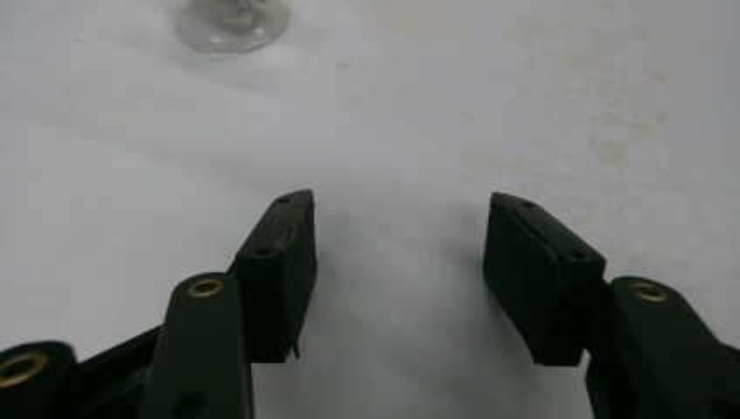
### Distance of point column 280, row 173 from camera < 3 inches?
No.

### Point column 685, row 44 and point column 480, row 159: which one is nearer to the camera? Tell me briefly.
Point column 480, row 159 is closest.

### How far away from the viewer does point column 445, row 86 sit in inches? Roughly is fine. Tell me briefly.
Point column 445, row 86 sits about 6 inches away.

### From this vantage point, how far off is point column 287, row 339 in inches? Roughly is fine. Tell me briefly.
Roughly 3 inches.

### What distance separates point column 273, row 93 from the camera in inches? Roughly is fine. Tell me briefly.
It's about 6 inches away.

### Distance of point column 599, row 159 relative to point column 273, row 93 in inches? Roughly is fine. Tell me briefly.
Estimated: 5 inches.

